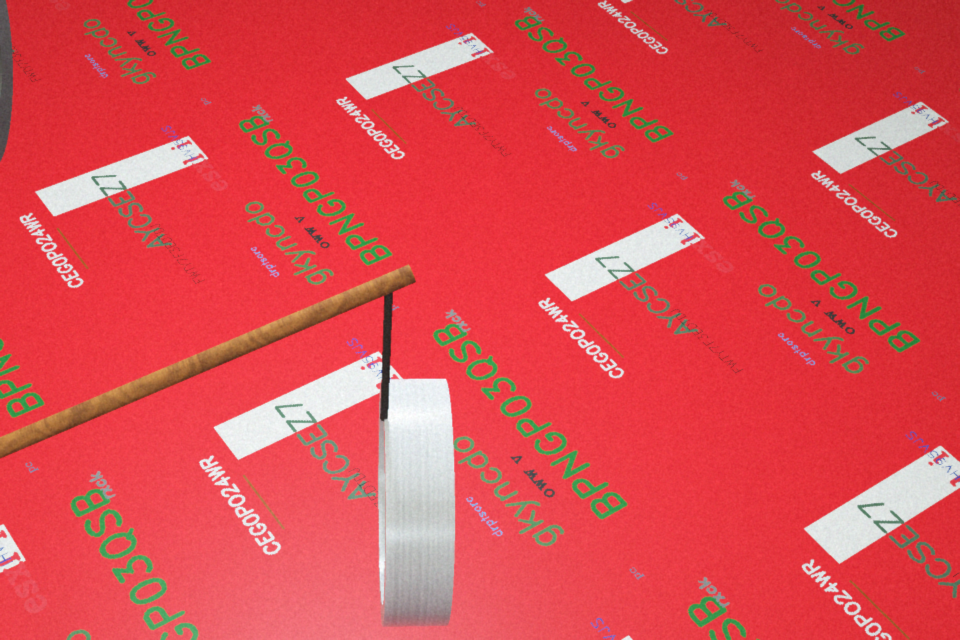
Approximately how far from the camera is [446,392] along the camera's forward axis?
0.571 metres

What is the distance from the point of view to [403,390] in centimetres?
57.1

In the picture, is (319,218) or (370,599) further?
(319,218)

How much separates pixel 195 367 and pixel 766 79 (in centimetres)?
76.7

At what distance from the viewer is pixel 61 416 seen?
496mm

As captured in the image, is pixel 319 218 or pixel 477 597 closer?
pixel 477 597

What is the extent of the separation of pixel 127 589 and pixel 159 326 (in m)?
0.192

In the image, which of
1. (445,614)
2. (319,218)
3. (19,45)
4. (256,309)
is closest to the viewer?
(445,614)

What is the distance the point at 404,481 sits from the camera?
544 mm

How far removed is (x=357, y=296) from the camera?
50.5cm

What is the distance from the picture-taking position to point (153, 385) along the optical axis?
49.8 cm

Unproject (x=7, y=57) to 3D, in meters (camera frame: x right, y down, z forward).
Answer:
(-0.166, -0.092, 0.548)

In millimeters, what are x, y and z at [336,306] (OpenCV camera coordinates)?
(-46, -4, 504)

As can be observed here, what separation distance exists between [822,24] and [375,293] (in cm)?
81.8

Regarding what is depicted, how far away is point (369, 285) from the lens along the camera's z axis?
50.6 centimetres

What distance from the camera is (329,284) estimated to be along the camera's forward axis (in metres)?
0.991

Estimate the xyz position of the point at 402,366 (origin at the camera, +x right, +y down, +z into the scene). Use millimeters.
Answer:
(-47, 28, 946)

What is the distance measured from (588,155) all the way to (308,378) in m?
0.286

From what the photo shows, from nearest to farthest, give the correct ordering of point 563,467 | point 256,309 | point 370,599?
point 370,599
point 563,467
point 256,309

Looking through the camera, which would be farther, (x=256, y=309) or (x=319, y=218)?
(x=319, y=218)

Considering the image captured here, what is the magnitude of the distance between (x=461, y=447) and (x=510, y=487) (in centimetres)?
4.0

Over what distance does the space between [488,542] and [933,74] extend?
57.1cm

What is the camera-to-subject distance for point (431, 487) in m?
0.544
